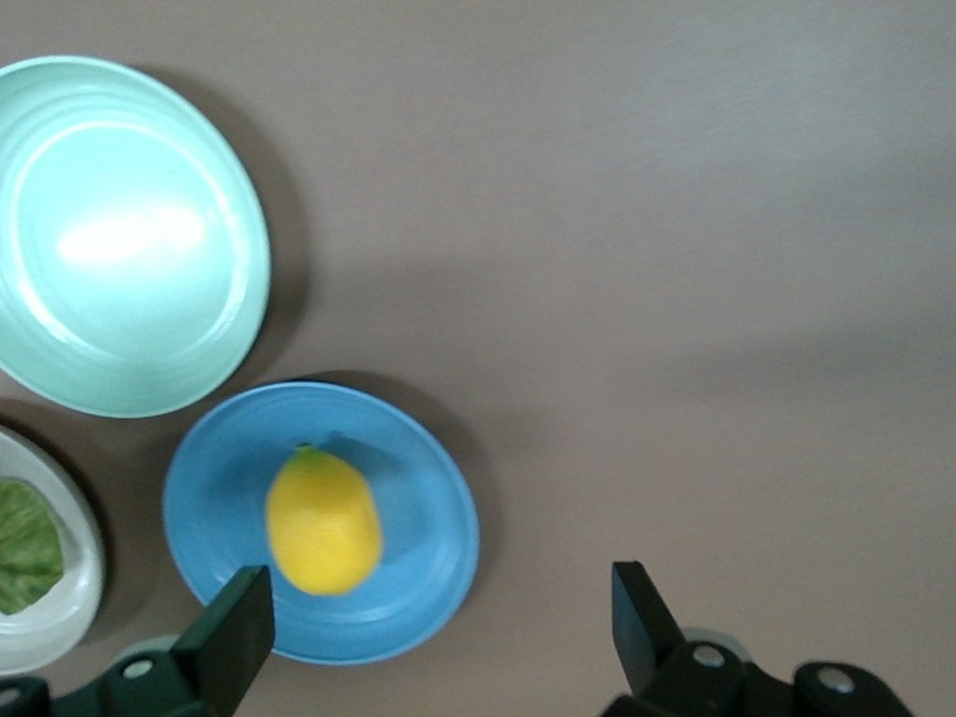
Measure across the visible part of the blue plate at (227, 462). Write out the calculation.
Actual size ≈ 19.9 cm
Edge pixels: (190, 431), (455, 610)
Apparent size = sqrt((455 - 190)^2 + (610 - 431)^2) = 320 px
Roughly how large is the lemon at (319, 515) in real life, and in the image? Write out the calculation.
Actual size ≈ 9.0 cm
Edge pixels: (300, 447), (341, 593)
Apparent size = sqrt((341 - 300)^2 + (593 - 447)^2) = 152 px
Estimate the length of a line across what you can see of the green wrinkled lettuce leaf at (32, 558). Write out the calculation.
Actual size ≈ 7.8 cm
Edge pixels: (32, 487), (32, 604)
Apparent size = 604 - 487 = 117 px
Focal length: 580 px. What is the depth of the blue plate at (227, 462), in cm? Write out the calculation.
Distance = focal length * actual size / apparent size = 580 * 19.9 / 320 = 36.1 cm
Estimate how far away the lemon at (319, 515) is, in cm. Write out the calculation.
Distance = focal length * actual size / apparent size = 580 * 9.0 / 152 = 34.3 cm
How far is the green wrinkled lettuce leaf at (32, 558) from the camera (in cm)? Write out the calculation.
Distance = focal length * actual size / apparent size = 580 * 7.8 / 117 = 38.7 cm
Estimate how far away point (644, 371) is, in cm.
33.7
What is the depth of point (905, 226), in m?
0.305
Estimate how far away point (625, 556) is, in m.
0.371
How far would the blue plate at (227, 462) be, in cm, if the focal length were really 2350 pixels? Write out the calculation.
Distance = focal length * actual size / apparent size = 2350 * 19.9 / 320 = 146.1 cm
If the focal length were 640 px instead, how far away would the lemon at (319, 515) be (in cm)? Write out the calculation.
Distance = focal length * actual size / apparent size = 640 * 9.0 / 152 = 37.9 cm
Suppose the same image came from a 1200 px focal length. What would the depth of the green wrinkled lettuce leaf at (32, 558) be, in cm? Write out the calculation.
Distance = focal length * actual size / apparent size = 1200 * 7.8 / 117 = 80.0 cm
